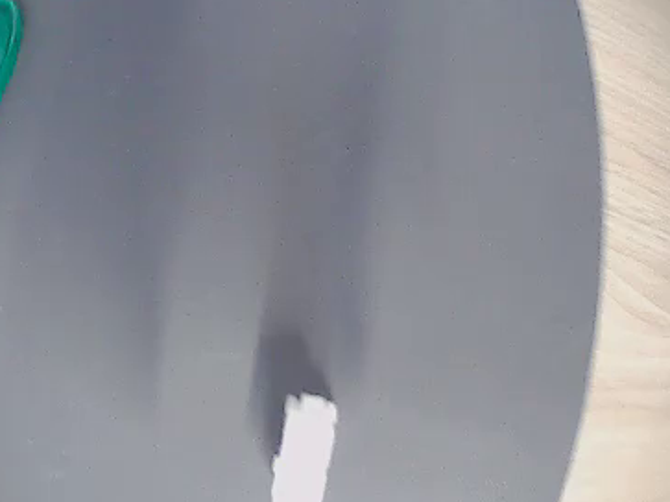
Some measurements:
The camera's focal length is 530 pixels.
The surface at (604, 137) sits 13.7 cm from the camera.
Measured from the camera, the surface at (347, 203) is 13.1 cm away.
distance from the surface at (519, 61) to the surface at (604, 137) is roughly 3.5 cm
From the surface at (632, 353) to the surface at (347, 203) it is 9.7 cm.
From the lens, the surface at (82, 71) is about 13.2 cm away.
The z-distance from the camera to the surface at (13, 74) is 13.0 cm.
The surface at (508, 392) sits 12.8 cm from the camera.
